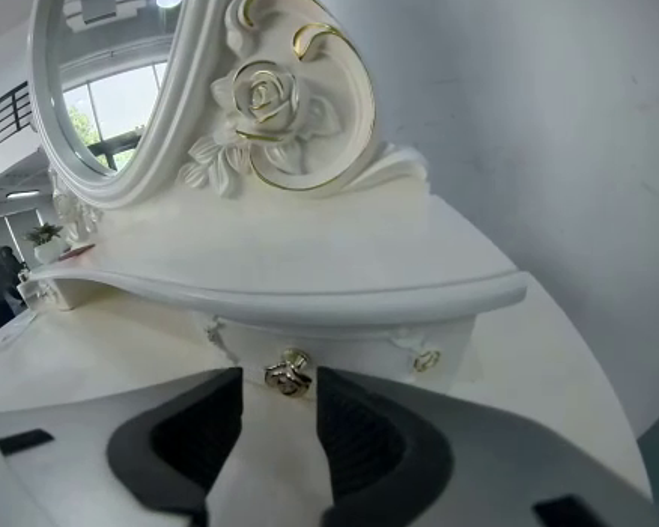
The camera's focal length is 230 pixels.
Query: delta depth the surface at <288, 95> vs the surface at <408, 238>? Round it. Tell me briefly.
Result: by 3 cm
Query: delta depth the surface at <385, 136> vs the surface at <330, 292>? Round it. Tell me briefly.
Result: by 8 cm
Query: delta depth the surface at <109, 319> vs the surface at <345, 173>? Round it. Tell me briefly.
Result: by 4 cm
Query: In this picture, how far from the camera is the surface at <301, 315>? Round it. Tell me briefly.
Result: Close to 8 cm.
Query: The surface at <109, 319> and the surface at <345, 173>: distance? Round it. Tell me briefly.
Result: 35 cm
